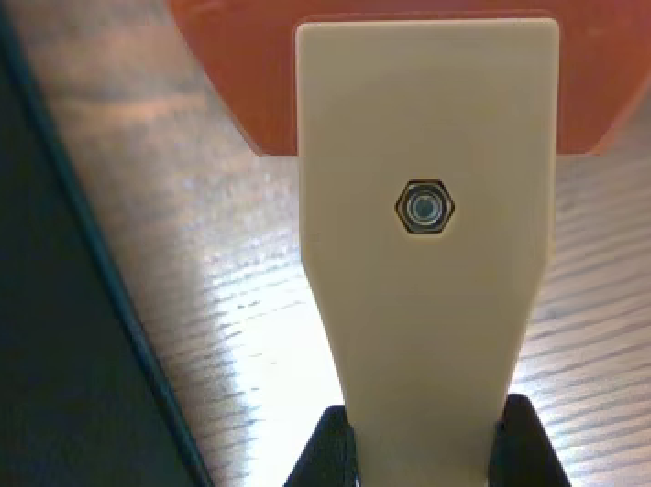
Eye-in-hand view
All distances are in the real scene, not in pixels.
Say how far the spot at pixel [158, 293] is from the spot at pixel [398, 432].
Roughly 4.4 inches
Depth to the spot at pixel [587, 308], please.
Roughly 6.4 inches
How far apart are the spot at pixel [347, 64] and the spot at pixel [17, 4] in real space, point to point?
Roughly 5.3 inches
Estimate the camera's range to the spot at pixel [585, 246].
Roughly 6.3 inches
